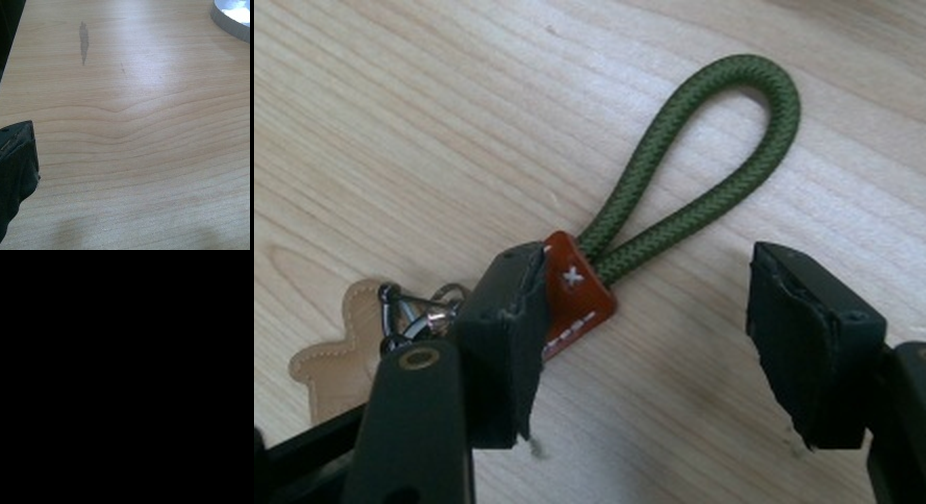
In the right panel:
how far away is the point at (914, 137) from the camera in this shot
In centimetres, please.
Maybe 10.5 centimetres.
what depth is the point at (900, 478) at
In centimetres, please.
It's about 6.1 centimetres away.
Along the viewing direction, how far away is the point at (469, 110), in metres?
Somewhere near 0.126 metres.
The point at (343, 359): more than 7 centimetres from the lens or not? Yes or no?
Yes
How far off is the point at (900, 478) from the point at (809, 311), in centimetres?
About 2.5 centimetres apart.
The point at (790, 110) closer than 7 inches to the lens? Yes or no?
Yes
